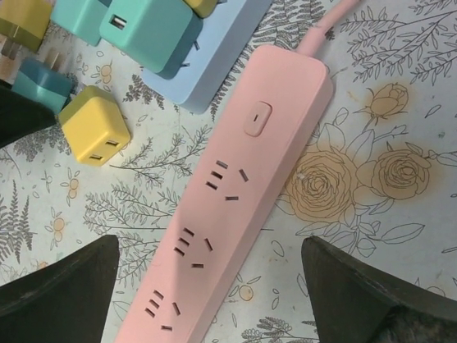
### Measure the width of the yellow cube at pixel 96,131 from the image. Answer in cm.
4.3cm

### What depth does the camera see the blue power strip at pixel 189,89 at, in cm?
21.4cm

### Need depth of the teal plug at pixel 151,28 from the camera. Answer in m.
0.187m

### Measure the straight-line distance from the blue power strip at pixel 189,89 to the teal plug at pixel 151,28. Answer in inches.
1.6in

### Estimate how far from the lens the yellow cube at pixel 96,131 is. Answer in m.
0.249m

